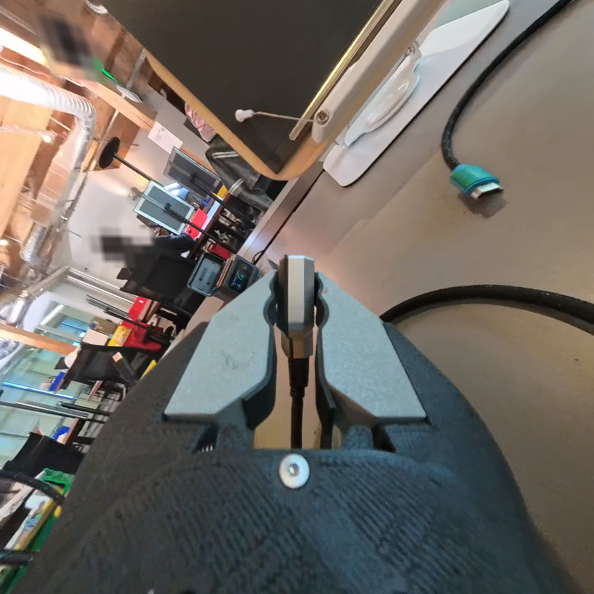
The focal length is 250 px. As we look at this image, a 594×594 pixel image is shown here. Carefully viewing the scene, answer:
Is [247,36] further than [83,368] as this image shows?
No

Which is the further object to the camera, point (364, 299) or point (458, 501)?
point (364, 299)

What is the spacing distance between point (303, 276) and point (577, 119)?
18.9 centimetres

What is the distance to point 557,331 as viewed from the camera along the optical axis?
109mm

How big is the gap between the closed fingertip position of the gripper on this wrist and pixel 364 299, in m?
0.083

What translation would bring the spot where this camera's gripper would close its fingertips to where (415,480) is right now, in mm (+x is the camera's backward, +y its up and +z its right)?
(104, -50, 24)

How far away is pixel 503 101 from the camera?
195 millimetres

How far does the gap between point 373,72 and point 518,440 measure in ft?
0.917

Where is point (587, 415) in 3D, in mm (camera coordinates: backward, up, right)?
(-92, -44, 108)

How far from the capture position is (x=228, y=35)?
243mm

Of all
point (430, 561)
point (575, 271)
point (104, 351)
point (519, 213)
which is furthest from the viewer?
point (104, 351)

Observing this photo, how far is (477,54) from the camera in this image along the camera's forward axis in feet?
0.821

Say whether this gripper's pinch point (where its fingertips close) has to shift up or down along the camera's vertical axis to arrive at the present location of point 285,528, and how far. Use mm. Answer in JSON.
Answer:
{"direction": "down", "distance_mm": 54}

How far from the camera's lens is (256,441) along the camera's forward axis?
23.1 cm

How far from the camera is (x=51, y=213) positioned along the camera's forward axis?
4.370 metres

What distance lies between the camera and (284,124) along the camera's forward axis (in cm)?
25.0

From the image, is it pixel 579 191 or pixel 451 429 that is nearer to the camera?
pixel 451 429

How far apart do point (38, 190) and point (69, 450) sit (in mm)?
5035

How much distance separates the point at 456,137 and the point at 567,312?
0.598 ft

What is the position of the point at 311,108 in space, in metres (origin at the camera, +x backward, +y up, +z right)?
(-0.239, 0.180, 0.014)

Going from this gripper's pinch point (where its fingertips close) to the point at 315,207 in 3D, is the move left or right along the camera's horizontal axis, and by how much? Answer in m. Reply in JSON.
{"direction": "right", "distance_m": 0.029}

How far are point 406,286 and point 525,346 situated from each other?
0.080 m

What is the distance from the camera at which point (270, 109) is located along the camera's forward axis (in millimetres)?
250

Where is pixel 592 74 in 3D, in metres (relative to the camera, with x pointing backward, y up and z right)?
(-0.151, 0.135, 0.179)

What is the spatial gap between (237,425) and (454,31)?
473mm

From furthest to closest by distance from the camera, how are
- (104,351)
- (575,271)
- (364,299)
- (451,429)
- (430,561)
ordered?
(104,351) → (364,299) → (575,271) → (451,429) → (430,561)

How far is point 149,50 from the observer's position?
26.4 centimetres
